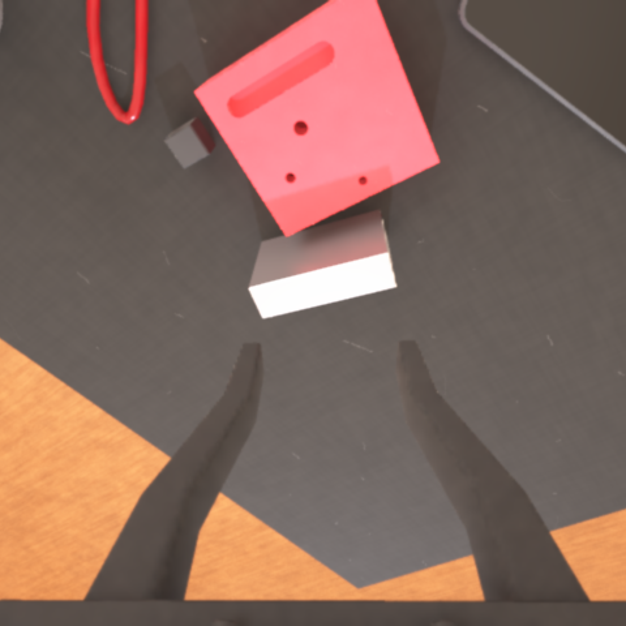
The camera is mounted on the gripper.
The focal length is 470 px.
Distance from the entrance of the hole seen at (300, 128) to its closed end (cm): 1.5
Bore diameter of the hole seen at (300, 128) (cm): 0.8
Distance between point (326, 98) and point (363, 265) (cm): 8.8
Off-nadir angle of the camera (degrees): 36
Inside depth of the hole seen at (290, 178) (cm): 1.2
